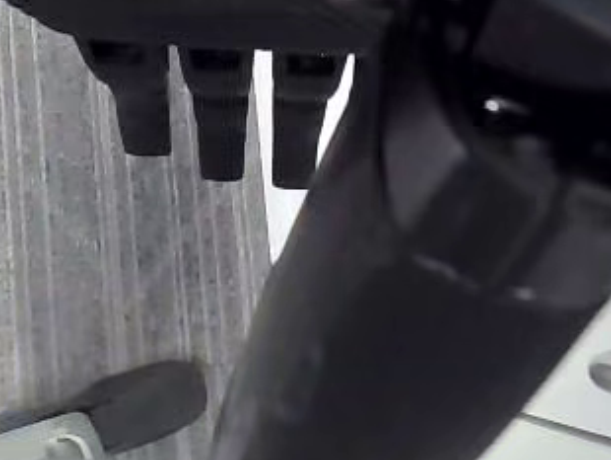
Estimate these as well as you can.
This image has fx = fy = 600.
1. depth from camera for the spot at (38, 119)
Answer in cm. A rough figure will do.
60cm
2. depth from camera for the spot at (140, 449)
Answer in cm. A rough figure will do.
59cm
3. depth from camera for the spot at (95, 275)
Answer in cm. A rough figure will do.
60cm
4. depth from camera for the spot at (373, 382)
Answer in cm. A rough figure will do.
7cm
